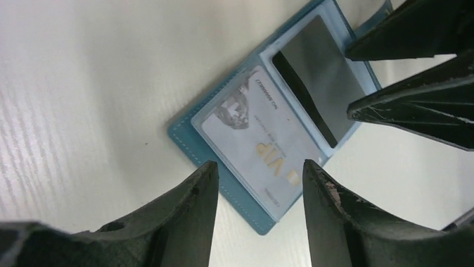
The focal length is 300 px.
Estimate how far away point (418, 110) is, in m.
0.181
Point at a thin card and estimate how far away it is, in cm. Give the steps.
Position in the image: (253, 128)
Edges: (233, 172), (297, 117)
Span in pixels = sqrt((297 - 233)^2 + (172 - 117)^2) = 84 px
Physical span: about 5.8 cm
Distance = focal length * physical span / span in pixels = 300 * 5.8 / 84 = 20.7 cm
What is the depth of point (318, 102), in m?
0.221
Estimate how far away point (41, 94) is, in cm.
15.0
